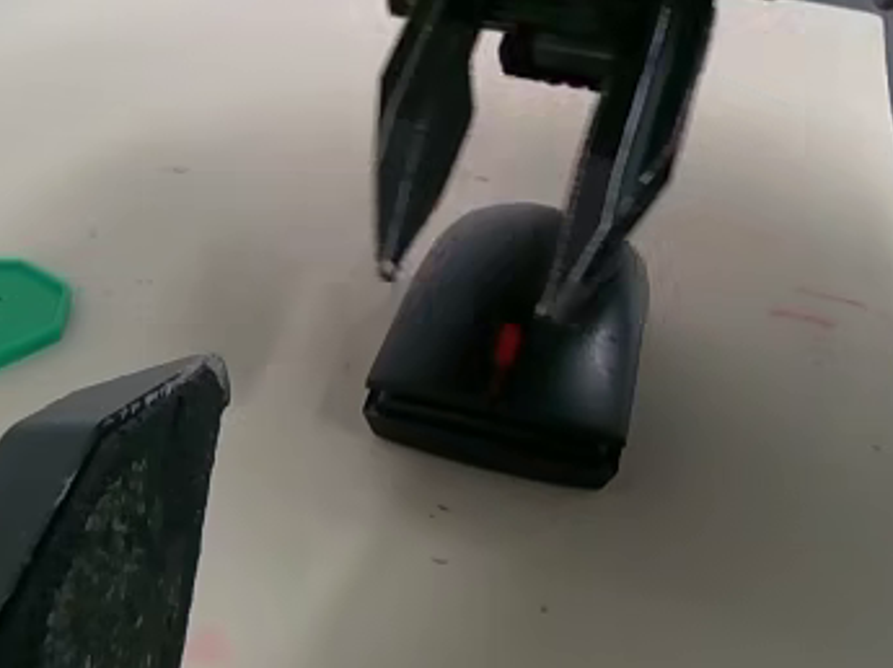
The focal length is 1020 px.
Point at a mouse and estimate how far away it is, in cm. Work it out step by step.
Location: (482, 384)
Edge pixels: (399, 308), (635, 367)
Apparent size = √((635 − 399)² + (367 − 308)²) = 243 px
Real size ≈ 6.0 cm
Distance = focal length × real size ÷ apparent size = 1020 × 6.0 ÷ 243 = 25.2 cm
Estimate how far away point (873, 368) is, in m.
0.296
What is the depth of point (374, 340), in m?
0.268
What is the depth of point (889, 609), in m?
0.209
